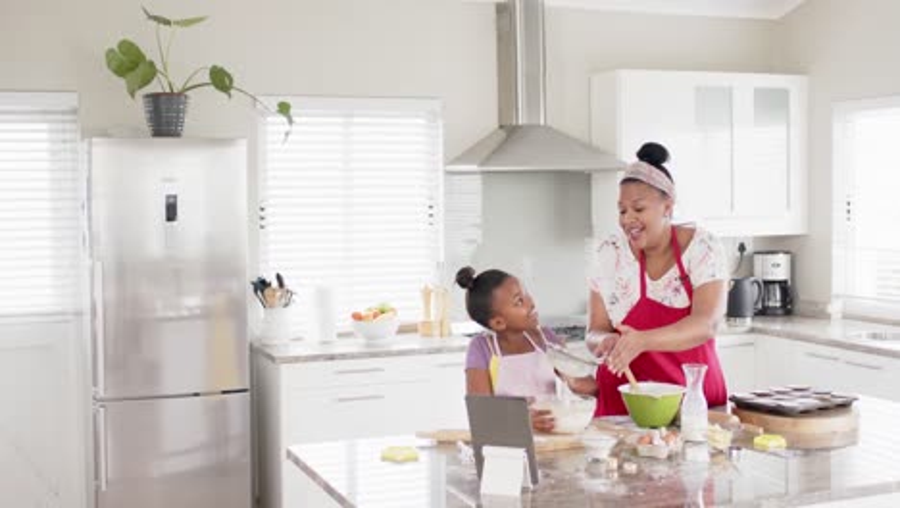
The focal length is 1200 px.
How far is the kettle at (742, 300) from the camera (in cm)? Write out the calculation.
Opposite edges: (744, 277), (744, 318)
Physical size ≈ 21.2 cm
Apparent size = 318 - 277 = 41 px
Depth = focal length × physical size / apparent size = 1200 × 21.2 / 41 = 620.5 cm
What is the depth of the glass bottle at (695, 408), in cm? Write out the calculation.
Opposite edges: (694, 363), (693, 442)
Physical size ≈ 20.1 cm
Apparent size = √((694 - 693)² + (442 - 363)²) = 79 px
Depth = focal length × physical size / apparent size = 1200 × 20.1 / 79 = 305.3 cm
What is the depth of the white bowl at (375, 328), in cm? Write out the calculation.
Opposite edges: (354, 332), (398, 325)
Physical size ≈ 20.1 cm
Apparent size = √((398 - 354)² + (332 - 325)²) = 45 px
Depth = focal length × physical size / apparent size = 1200 × 20.1 / 45 = 536.0 cm
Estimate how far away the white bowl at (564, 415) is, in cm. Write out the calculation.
Opposite edges: (532, 407), (596, 406)
Physical size ≈ 16.4 cm
Apparent size = √((596 - 532)² + (407 - 406)²) = 64 px
Depth = focal length × physical size / apparent size = 1200 × 16.4 / 64 = 307.5 cm
